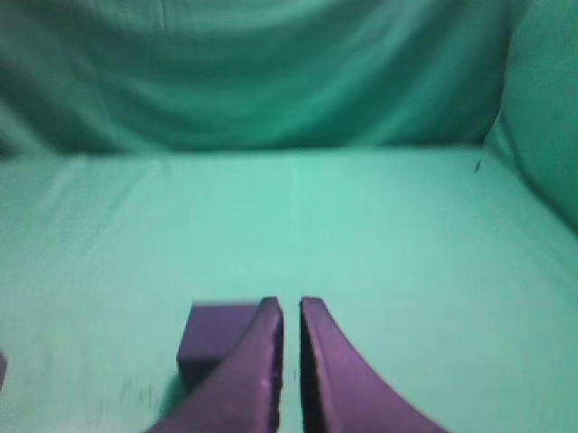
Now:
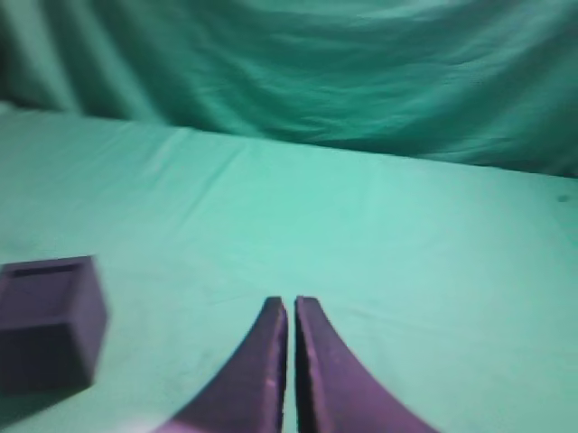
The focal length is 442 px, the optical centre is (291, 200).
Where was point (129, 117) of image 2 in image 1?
[15, 152]
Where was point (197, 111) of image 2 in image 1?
[92, 137]
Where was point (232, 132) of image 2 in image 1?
[133, 151]
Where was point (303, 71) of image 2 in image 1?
[200, 79]
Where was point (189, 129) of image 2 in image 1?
[83, 156]
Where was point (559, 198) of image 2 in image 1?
[474, 168]
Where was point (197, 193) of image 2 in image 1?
[97, 223]
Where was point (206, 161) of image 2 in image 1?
[106, 188]
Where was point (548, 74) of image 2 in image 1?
[439, 51]
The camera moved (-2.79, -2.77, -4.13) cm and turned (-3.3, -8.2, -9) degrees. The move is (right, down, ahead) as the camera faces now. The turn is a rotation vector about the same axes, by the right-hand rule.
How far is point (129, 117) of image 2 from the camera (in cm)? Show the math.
Match in image 1: (15, 152)
Lens distortion: small
With the camera's turn undone = (15, 152) rotated by (3.3, 8.2, 9) degrees = (106, 95)
Shift in x = 106 − 129 = -23 px
Pixels from centre = 106 − 291 = -185 px
Depth = (focal length × move right − pixels from centre × move ahead) / shift = (442 × (-2.79) − (-185) × (-4.13)) / (-23) = (-1233.18 − 764.05) / (-23) = -1997.23 / (-23) = 86.8 cm
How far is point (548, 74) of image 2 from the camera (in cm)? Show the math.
Match in image 1: (439, 51)
Lens distortion: small
With the camera's turn undone = (439, 51) rotated by (3.3, 8.2, 9) degrees = (543, 44)
Shift in y = 44 − 74 = -30 px
Pixels from centre = 44 − 200 = -156 px
Depth = (focal length × move down − pixels from centre × move ahead) / shift = (442 × (-2.77) − (-156) × (-4.13)) / (-30) = (-1224.34 − 644.28) / (-30) = -1868.62 / (-30) = 62.3 cm
